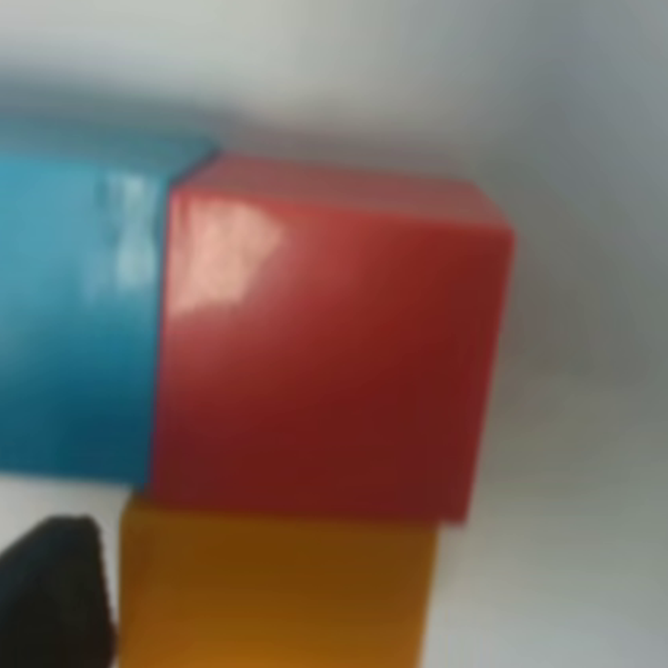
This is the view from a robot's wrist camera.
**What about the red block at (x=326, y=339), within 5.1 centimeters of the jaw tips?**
yes

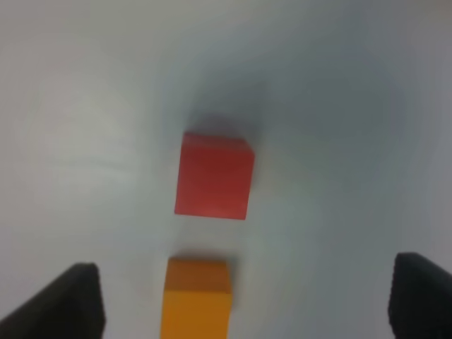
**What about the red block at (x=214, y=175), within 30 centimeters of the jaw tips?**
yes

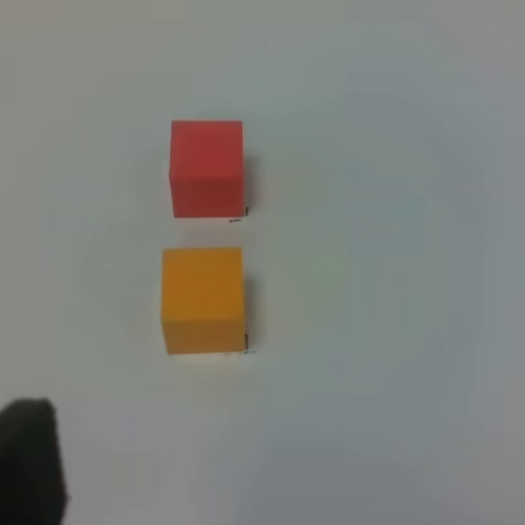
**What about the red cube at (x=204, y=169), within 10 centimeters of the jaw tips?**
no

